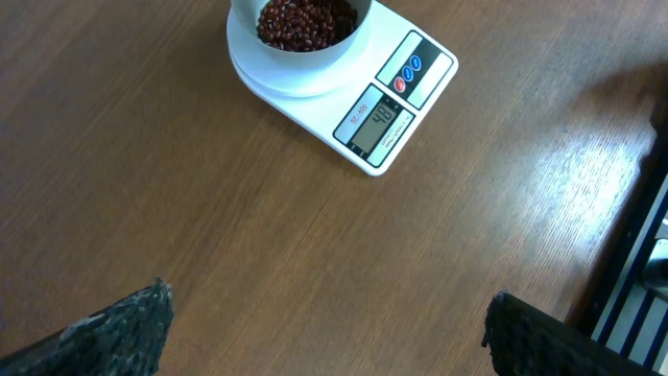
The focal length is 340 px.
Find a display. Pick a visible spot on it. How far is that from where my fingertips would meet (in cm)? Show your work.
Where the fingertips would meet: at (331, 308), depth ~ 9.5 cm
Display: at (381, 118), depth ~ 33.1 cm
Forward = object depth - fingertip depth = 33.1 - 9.5 = 23.6 cm
Right of the fingertips ~ 4.6 cm
Down from the fingertips ~ -10.2 cm
Distance = sqrt(forward**2 + right**2 + down**2) = sqrt(23.6**2 + 4.6**2 + (-10.2)**2) = 26.1 cm
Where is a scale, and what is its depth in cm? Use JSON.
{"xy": [360, 100], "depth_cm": 33.0}
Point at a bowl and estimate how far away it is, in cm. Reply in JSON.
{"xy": [326, 57], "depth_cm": 28.6}
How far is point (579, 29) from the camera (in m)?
0.369
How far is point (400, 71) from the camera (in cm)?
33.8
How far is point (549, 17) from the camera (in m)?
0.372
